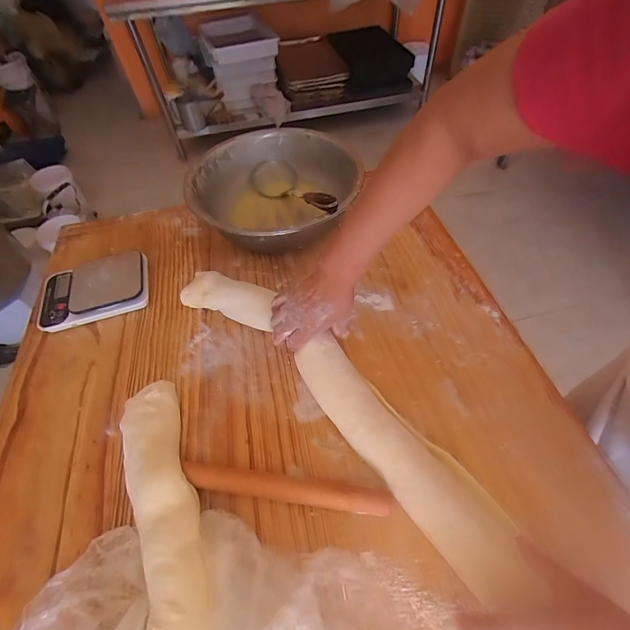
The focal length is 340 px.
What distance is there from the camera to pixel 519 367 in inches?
18.80

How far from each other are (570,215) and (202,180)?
1323 mm

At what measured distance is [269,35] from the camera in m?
1.11

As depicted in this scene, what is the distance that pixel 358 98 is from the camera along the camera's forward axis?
54.19 inches

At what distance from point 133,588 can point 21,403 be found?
31.5 cm

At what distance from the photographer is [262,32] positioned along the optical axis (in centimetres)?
114.1

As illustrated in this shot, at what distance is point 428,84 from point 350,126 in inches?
15.55

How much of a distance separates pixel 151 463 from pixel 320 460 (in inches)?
8.16

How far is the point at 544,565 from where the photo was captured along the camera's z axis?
0.31m

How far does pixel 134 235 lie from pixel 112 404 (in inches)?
14.17

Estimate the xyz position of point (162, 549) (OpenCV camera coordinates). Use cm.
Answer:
(-15.8, 24.4, 34.9)

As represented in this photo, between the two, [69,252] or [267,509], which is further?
[69,252]

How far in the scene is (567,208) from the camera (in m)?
1.25

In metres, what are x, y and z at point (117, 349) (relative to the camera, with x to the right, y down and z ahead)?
(-0.324, 0.056, 0.550)

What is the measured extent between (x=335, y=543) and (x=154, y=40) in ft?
5.20

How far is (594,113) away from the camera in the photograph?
28.0 centimetres

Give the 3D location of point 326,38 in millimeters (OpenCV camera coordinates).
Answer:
(44, -1013, 1227)

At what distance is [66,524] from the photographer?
398 mm

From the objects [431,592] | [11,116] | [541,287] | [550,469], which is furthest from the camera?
[11,116]

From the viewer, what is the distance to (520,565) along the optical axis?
31.2cm

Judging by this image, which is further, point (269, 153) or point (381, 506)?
point (269, 153)

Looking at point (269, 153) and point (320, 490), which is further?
point (269, 153)

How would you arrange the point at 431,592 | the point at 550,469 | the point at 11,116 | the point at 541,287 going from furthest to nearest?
1. the point at 11,116
2. the point at 541,287
3. the point at 550,469
4. the point at 431,592
